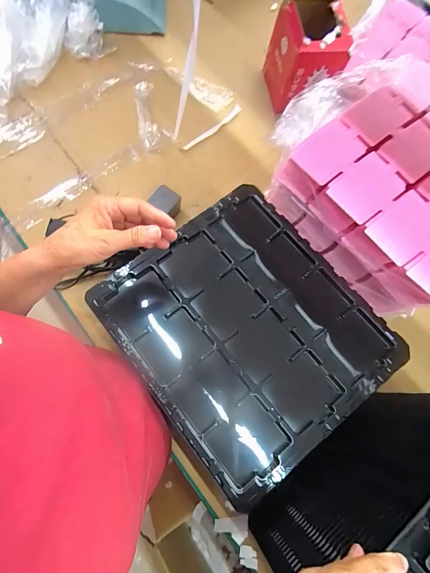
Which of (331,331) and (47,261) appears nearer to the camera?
(47,261)

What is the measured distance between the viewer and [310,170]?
0.496 m

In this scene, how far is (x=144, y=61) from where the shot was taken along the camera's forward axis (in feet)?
2.545

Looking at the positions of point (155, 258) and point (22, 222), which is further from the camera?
point (22, 222)

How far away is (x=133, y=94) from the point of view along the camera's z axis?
74.8 centimetres

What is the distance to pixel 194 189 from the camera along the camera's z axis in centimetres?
72.8

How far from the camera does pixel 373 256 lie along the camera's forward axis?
50.3 centimetres

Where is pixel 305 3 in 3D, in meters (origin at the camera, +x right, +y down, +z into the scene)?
(0.178, -0.585, 0.690)

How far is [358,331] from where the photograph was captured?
2.586 feet

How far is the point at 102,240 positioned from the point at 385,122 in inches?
19.06

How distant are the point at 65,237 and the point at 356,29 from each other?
82.1 cm

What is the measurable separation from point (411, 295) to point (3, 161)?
2.830 ft

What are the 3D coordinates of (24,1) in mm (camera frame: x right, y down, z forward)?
(-473, -690, 716)

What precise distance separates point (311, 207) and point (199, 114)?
15.82 inches

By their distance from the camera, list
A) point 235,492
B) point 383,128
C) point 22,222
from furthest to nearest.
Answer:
1. point 22,222
2. point 383,128
3. point 235,492

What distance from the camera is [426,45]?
0.794 metres

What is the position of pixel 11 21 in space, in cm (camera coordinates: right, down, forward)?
(-48.5, -61.7, 68.1)

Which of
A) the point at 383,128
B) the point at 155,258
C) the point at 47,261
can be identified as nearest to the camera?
the point at 47,261

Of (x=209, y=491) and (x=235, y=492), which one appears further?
(x=209, y=491)

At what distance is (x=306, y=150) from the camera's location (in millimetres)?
497

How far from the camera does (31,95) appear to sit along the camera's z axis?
0.701 meters

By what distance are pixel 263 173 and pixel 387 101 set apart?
0.829ft

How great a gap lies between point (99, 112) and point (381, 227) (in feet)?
2.315
